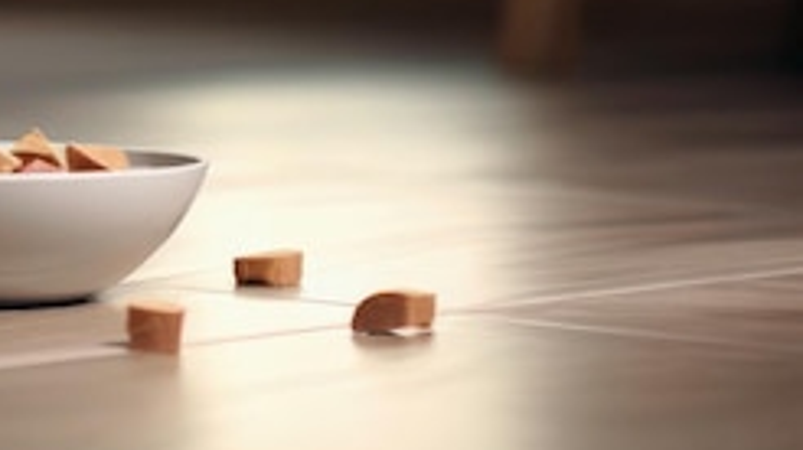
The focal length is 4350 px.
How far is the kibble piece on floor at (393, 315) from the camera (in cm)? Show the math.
Edge pixels: (351, 313), (436, 313)
Real size ≈ 2.2 cm
Size in pixels = 436 - 351 = 85 px
Depth = focal length · real size / size in pixels = 4350 · 2.2 / 85 = 112.6 cm
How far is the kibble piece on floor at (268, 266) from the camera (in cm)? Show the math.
Edge pixels: (232, 271), (303, 269)
Real size ≈ 2.0 cm
Size in pixels = √((303 - 232)² + (271 - 269)²) = 71 px
Depth = focal length · real size / size in pixels = 4350 · 2.0 / 71 = 122.5 cm
